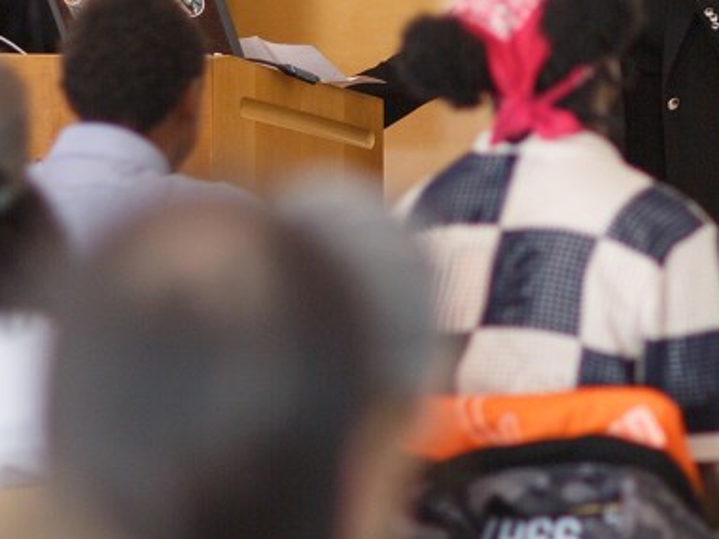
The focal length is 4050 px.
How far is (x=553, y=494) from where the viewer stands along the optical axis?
12.5 feet

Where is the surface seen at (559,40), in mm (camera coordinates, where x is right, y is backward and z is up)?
(220, -4456, 252)

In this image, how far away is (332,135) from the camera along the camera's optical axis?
7.04 meters

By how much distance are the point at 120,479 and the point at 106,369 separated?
0.05 metres

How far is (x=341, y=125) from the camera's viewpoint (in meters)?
7.11

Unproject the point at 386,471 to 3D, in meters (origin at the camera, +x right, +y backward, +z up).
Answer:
(0.01, -1.78, -0.09)

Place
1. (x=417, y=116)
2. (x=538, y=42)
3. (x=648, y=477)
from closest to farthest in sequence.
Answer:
(x=648, y=477) → (x=538, y=42) → (x=417, y=116)

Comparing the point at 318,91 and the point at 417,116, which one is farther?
the point at 417,116

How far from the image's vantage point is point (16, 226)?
12.9 ft

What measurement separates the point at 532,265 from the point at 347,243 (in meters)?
2.40

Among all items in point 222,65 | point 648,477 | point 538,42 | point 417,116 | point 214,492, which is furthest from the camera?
point 417,116

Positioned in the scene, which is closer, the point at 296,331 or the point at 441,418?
the point at 296,331

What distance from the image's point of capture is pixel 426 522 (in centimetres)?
390

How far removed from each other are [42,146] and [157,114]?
1383 millimetres

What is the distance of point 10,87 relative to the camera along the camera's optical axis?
161 inches

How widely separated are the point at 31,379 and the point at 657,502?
0.59 metres

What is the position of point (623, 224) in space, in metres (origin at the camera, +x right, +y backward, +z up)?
(0.27, -4.09, 0.05)

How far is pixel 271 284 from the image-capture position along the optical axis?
1.65 metres

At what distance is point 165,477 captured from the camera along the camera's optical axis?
1650 millimetres

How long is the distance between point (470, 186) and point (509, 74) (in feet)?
0.81

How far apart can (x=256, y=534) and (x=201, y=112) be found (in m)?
4.18

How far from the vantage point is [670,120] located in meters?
7.22

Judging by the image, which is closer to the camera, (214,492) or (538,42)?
(214,492)
